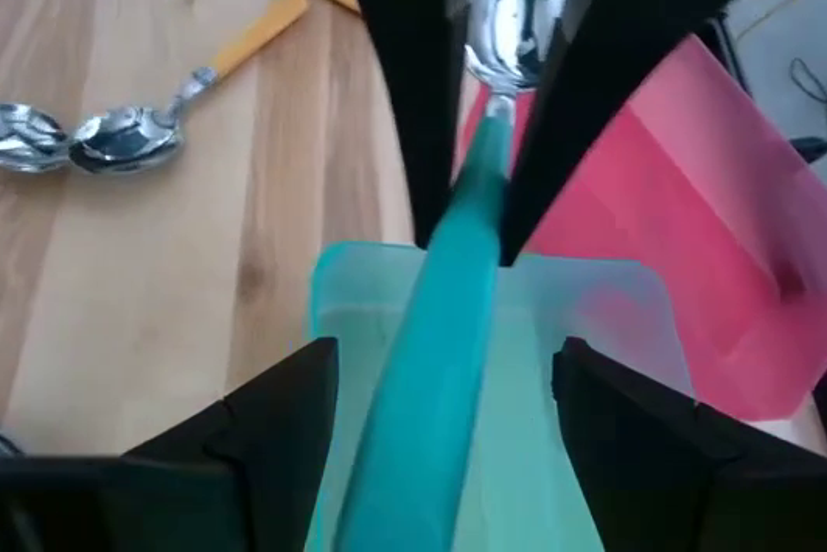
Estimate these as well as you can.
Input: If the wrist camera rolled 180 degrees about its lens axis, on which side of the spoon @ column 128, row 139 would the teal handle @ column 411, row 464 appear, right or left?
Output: Left.
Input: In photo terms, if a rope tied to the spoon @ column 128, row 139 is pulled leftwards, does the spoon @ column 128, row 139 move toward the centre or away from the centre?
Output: Away from the centre.
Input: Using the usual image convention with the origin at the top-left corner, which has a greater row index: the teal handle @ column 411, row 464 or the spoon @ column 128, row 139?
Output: The teal handle.
